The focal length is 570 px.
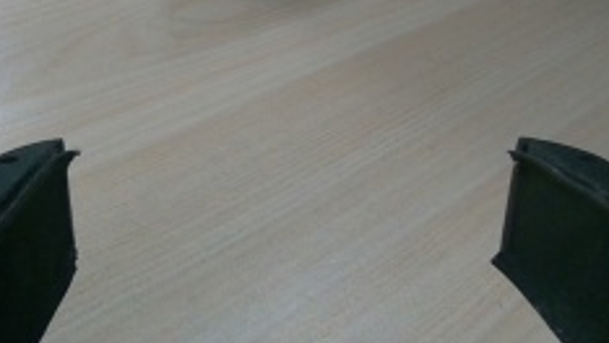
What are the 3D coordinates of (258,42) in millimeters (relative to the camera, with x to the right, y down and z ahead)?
(-21, -57, 248)

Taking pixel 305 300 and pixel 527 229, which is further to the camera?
pixel 305 300

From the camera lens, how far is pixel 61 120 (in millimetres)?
198

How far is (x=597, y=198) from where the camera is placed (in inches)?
3.23

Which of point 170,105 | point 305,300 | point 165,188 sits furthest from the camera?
point 170,105

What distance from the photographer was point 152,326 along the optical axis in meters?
0.148

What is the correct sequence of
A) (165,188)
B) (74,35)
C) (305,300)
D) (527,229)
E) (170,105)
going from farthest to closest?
(74,35), (170,105), (165,188), (305,300), (527,229)

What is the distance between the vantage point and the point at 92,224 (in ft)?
0.552

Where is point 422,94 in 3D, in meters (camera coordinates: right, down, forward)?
(0.047, -0.031, 0.234)

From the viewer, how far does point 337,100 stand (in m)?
0.226

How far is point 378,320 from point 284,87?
0.342 feet

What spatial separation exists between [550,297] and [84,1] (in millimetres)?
240

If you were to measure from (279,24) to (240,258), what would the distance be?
0.434ft

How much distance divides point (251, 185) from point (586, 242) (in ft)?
0.387

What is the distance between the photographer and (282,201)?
0.185m

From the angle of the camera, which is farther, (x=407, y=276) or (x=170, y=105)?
(x=170, y=105)

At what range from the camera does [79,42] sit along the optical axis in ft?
0.764

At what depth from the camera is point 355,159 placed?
20.2 cm

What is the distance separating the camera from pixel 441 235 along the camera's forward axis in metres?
0.184

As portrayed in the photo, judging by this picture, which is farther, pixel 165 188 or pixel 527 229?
pixel 165 188

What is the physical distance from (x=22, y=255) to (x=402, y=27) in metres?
0.227

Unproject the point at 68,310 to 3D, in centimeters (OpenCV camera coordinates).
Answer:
(-6.3, 3.7, 14.8)

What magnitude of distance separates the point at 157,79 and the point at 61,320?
0.108 meters
